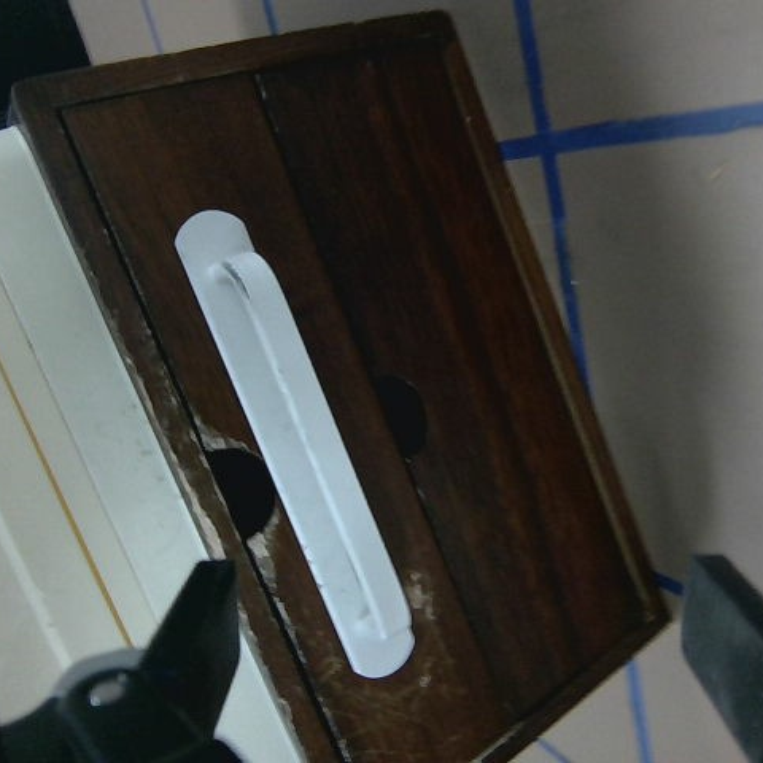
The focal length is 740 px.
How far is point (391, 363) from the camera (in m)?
0.34
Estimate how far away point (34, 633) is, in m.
0.26
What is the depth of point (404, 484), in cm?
33.4
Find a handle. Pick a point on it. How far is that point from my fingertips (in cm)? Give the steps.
Where the fingertips would meet: at (459, 559), depth ~ 15.9 cm
Handle: at (239, 293), depth ~ 28.7 cm
Ahead = object depth - fingertip depth = 28.7 - 15.9 = 12.8 cm
Right of the fingertips ~ -7.6 cm
Down from the fingertips ~ -7.2 cm
Distance = sqrt(ahead**2 + right**2 + down**2) = sqrt(12.8**2 + (-7.6)**2 + (-7.2)**2) = 16.5 cm
